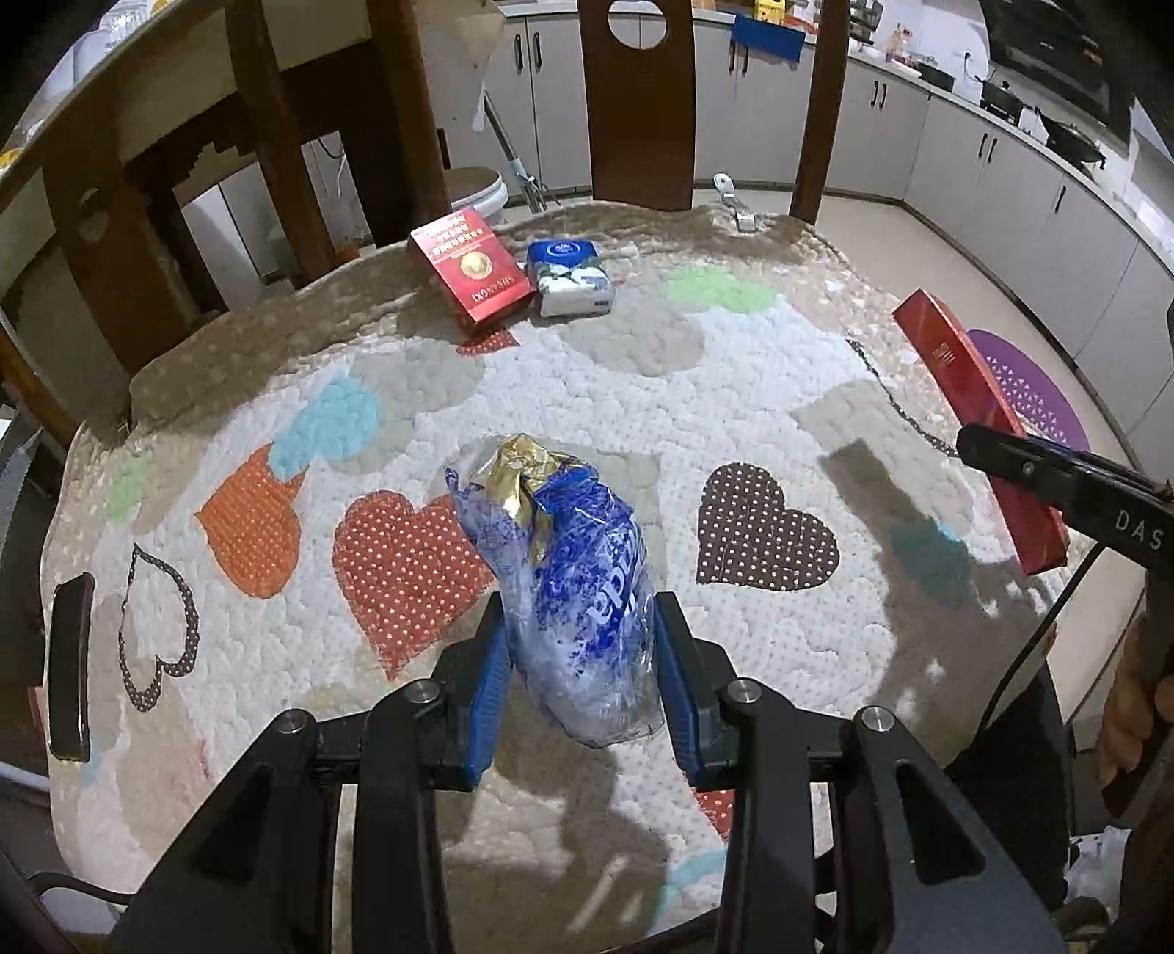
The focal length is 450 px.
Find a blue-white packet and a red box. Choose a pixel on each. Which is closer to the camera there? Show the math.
Blue-white packet: pixel (560, 541), depth ≈ 10.3 cm
Red box: pixel (483, 276), depth ≈ 28.1 cm
Depths: 10.3 < 28.1
Closer: blue-white packet
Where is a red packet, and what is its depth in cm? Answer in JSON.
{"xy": [963, 376], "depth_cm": 13.7}
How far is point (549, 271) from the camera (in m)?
0.294
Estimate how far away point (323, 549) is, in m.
0.207
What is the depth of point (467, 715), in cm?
7.0
